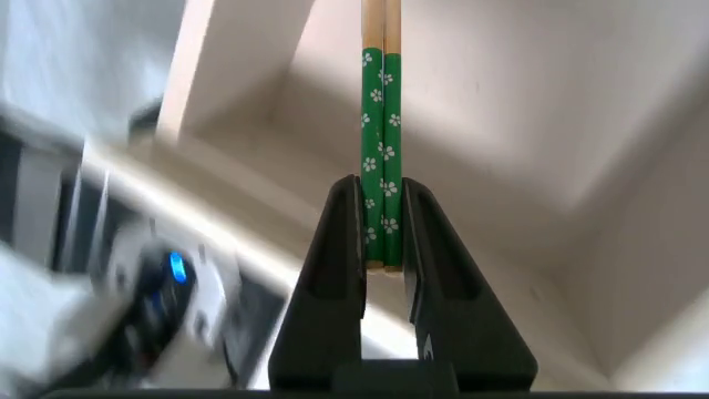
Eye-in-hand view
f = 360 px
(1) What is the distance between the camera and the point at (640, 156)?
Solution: About 0.286 m
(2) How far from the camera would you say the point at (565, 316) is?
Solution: About 0.279 m
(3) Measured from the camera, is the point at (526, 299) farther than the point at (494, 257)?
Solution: Nope
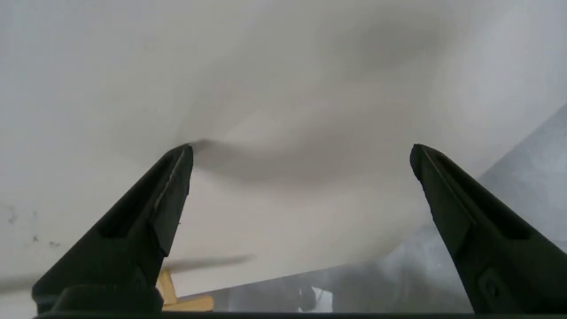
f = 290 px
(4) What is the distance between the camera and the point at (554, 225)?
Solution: About 0.474 m
